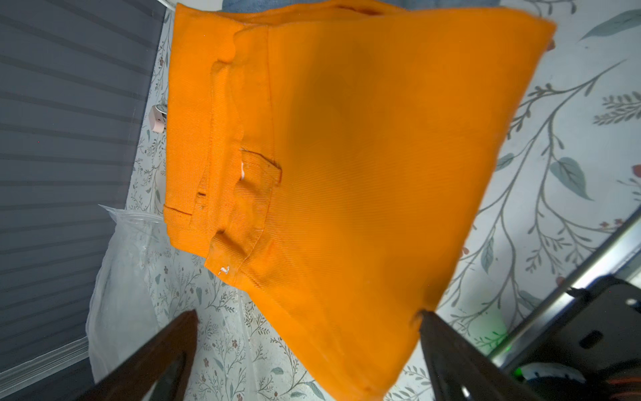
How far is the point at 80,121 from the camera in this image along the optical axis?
0.469 meters

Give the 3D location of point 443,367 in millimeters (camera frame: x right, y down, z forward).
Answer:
(49, 58, 82)

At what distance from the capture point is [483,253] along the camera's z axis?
0.195m

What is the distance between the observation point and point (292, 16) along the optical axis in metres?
0.164

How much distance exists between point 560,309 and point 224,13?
333mm

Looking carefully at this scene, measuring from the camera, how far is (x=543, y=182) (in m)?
0.172

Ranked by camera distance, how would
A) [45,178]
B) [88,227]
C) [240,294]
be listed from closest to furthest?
[240,294] → [45,178] → [88,227]

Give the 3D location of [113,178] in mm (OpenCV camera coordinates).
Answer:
(-503, -43, 570)

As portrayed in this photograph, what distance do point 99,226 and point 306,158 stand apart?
730mm

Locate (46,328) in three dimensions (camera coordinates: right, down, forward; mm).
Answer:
(-758, 354, 642)

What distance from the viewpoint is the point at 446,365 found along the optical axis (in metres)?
0.079

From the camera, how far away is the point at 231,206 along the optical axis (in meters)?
0.206

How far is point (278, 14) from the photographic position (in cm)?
17.1

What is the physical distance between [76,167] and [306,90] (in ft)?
2.064

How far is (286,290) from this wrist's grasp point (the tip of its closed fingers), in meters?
0.094

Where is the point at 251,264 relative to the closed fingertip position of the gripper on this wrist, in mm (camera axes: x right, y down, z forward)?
(-52, 4, 102)

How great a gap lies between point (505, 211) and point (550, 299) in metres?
0.065

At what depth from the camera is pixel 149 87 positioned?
0.517m

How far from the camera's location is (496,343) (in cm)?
19.1

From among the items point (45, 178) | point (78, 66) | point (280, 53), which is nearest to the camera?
point (280, 53)

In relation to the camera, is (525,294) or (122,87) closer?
(525,294)

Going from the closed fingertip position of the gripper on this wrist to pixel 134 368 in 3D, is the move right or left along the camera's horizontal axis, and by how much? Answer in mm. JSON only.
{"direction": "left", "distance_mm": 52}

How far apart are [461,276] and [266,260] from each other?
17.6 cm

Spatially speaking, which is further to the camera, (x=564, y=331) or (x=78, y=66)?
(x=78, y=66)

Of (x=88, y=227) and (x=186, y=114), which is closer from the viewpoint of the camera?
(x=186, y=114)

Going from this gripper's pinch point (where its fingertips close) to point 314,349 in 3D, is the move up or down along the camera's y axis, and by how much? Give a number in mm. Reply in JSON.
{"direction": "down", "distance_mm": 63}

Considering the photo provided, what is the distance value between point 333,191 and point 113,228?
760 millimetres
